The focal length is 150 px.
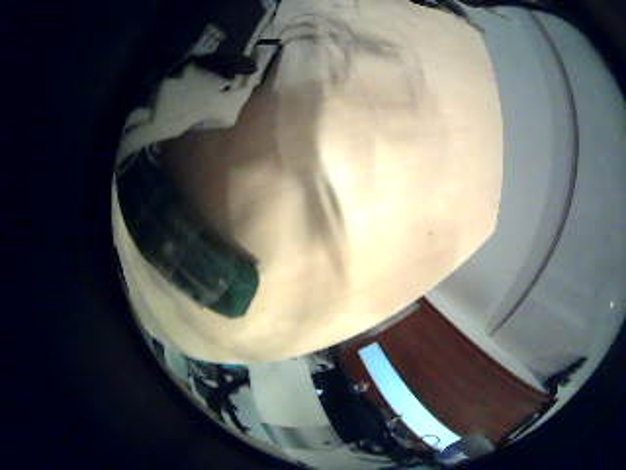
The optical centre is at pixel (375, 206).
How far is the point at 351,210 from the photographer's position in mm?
70

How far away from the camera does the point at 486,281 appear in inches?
25.98

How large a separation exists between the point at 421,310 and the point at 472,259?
719 mm

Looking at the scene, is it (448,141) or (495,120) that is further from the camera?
(495,120)

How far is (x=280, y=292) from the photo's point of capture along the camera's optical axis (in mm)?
63

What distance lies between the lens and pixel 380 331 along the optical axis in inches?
40.36

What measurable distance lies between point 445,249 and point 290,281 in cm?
12.2

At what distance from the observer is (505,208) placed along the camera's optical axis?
1.575ft

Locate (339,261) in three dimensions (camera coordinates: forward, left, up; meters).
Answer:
(0.075, 0.019, -0.029)

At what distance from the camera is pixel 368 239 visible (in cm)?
8.0

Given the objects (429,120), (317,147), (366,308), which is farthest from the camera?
(366,308)

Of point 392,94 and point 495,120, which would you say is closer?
point 392,94

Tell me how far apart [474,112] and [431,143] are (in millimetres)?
64

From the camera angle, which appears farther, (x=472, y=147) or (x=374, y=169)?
(x=472, y=147)

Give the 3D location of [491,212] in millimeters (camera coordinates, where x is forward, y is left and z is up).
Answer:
(158, -151, -7)

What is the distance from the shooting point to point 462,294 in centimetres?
87.2

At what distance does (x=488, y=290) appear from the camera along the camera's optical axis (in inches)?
25.79

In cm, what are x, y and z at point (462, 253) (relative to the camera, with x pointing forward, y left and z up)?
(14.5, -9.8, -5.2)

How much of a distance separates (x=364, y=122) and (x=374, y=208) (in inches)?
1.65

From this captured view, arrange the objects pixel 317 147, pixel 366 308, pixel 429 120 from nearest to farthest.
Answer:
pixel 317 147, pixel 429 120, pixel 366 308

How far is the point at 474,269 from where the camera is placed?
72.6 centimetres
